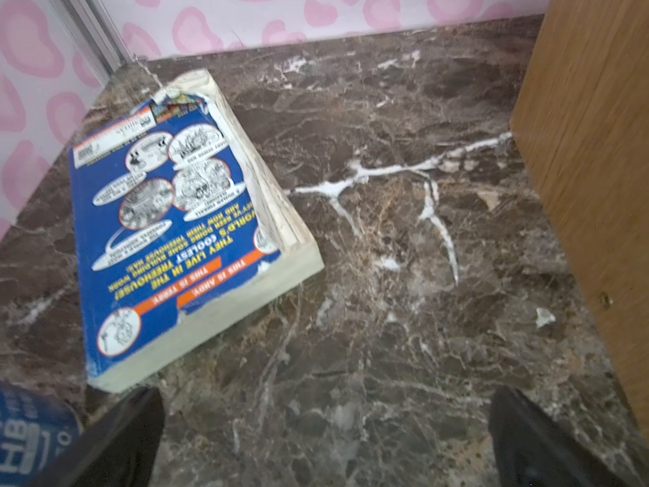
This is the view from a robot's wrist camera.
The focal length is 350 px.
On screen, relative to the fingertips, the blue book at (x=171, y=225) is higher.
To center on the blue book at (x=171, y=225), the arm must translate left.
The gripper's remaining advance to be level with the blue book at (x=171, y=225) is 122 millimeters.
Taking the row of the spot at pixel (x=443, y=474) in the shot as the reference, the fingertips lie above it.
